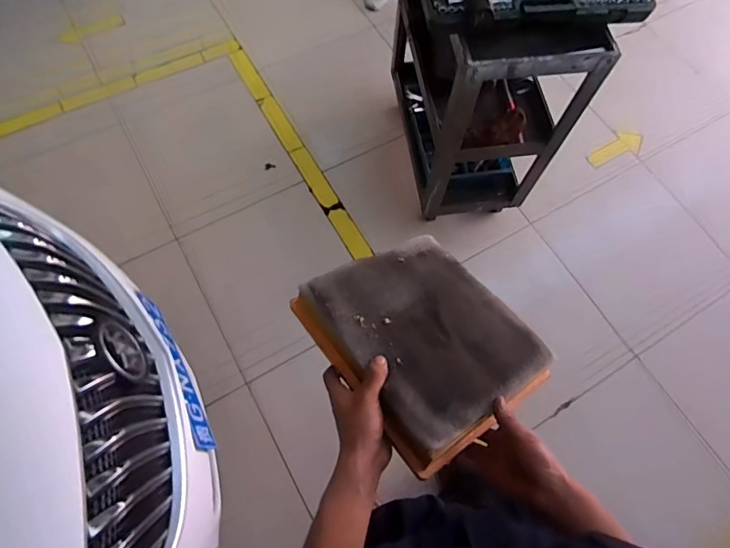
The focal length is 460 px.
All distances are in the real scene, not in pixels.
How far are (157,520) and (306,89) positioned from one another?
5.657 ft

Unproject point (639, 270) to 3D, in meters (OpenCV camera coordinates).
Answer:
(1.049, -0.014, 1.717)

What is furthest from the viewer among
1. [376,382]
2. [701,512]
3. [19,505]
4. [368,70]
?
[368,70]

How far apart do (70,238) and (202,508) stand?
71.6cm

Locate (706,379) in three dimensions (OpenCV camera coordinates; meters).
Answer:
(1.208, 0.371, 1.594)

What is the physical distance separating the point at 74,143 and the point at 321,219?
1.040 metres

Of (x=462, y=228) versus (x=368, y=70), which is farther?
(x=368, y=70)

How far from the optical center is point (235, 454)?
1.434 metres

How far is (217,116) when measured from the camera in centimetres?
199.9

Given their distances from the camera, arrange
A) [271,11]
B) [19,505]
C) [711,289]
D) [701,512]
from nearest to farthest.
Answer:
[19,505], [701,512], [711,289], [271,11]

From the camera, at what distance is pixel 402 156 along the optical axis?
5.948ft

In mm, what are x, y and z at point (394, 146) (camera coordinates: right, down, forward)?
(121, -516, 1831)

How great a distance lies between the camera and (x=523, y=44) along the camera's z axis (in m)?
1.075

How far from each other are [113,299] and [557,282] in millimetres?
1553

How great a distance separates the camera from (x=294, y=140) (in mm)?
1945

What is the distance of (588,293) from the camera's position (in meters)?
1.742

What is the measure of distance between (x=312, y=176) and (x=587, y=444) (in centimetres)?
152.1

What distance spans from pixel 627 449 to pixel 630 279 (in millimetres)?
631

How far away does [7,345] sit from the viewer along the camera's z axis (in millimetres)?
791

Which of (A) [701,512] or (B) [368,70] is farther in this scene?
(B) [368,70]

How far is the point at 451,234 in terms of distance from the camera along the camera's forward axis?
1.783 metres

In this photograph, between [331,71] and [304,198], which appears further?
[331,71]

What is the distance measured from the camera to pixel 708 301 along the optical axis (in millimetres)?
1678
